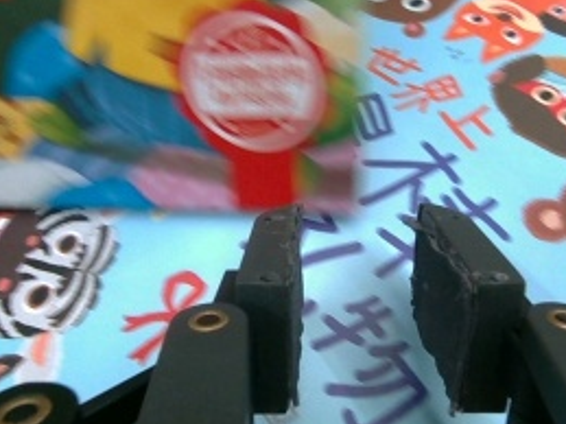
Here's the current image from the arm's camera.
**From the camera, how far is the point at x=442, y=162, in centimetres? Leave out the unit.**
13.2

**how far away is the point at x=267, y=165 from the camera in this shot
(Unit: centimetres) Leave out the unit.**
12.4

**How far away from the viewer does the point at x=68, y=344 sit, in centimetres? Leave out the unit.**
12.0

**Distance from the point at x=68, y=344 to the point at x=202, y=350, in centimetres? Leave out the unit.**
7.3

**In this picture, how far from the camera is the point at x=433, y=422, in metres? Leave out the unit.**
0.098

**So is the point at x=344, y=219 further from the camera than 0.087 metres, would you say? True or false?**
true

